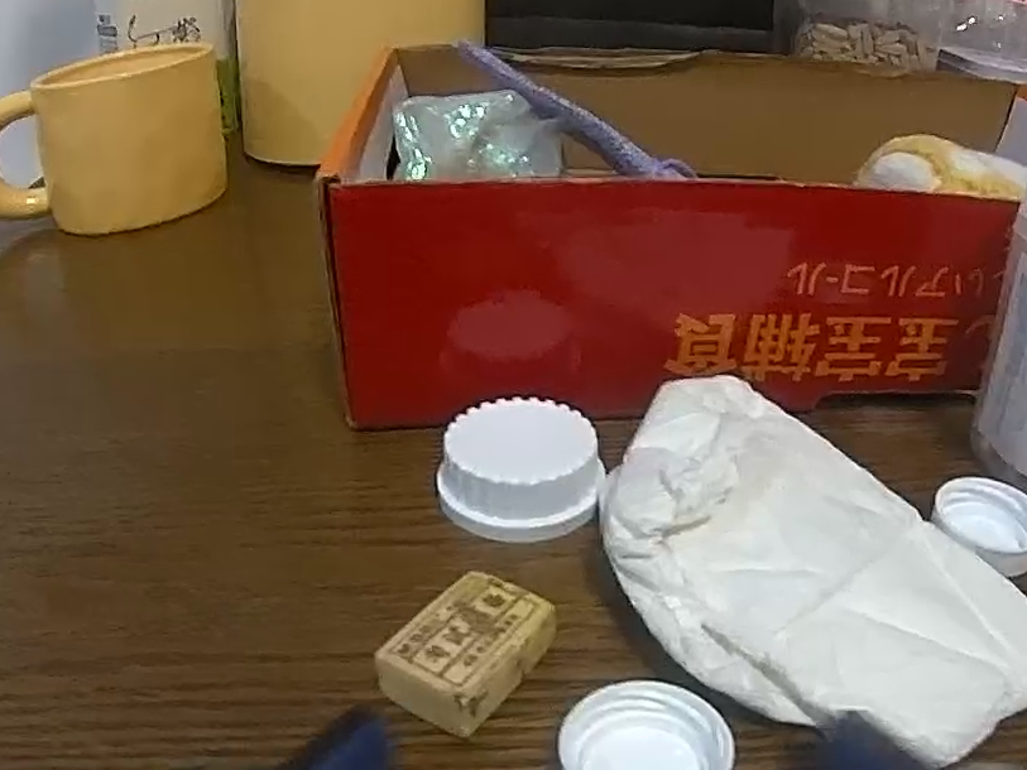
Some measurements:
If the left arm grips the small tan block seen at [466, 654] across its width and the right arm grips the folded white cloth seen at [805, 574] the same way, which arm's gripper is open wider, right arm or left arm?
right arm

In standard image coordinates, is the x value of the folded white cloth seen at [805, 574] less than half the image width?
no

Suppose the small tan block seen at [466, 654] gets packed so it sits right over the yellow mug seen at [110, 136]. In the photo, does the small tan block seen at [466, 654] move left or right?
left

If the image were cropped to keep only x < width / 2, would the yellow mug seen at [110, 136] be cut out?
no

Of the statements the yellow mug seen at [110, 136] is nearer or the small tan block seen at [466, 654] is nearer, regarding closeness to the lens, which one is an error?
the yellow mug is nearer

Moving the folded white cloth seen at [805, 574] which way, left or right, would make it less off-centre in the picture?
left

